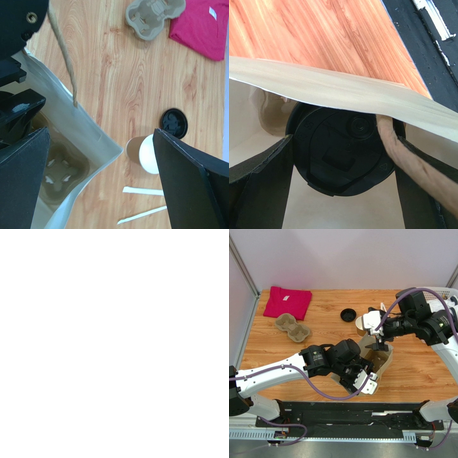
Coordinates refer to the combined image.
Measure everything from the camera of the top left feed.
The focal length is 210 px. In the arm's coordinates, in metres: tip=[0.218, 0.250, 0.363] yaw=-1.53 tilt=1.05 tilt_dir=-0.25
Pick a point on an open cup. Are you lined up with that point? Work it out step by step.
Open cup: at (143, 153)
Where the gripper would land if lowered vertically: (34, 133)
Offset right in the image: about 0.216 m
Offset up in the image: about -0.047 m
Image right, in the arm's axes = (cos(yaw), sin(yaw)) = (cos(-1.53), sin(-1.53)) = (0.041, -0.999)
Image up, in the arm's axes = (-sin(yaw), cos(yaw)) = (0.999, 0.041)
Move = offset right * image right + offset up * image up = 0.216 * (0.041, -0.999) + (-0.047) * (0.999, 0.041) = (-0.038, -0.218) m
Target = tip + move = (0.218, 0.250) + (-0.038, -0.218) = (0.180, 0.032) m
Length of the move = sqrt((-0.038)^2 + (-0.218)^2) = 0.221 m
Lined up (within 0.02 m)? 0.221 >= 0.02, so no
